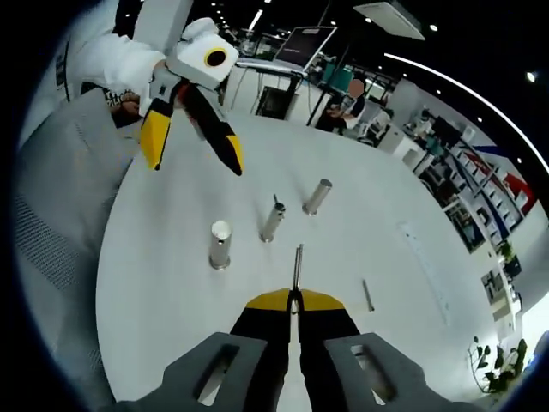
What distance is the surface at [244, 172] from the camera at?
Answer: The surface at [244, 172] appears at a camera distance of 32.0 cm.
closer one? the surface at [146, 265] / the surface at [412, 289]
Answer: In this photo, of the surface at [146, 265] and the surface at [412, 289], the one closer to the camera is the surface at [146, 265].
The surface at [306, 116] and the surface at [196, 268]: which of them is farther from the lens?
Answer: In terms of distance to the camera, between the surface at [306, 116] and the surface at [196, 268] the larger belongs to the surface at [306, 116].
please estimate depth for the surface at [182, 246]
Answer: The camera's distance to the surface at [182, 246] comes out to 19.1 cm.
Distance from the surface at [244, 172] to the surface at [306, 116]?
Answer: A straight line from the surface at [306, 116] to the surface at [244, 172] would be 200.1 cm long.
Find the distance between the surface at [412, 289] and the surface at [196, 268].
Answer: The 3D distance between the surface at [412, 289] and the surface at [196, 268] comes to 36.9 cm.
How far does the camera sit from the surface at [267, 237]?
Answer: The surface at [267, 237] has a depth from the camera of 23.4 cm.
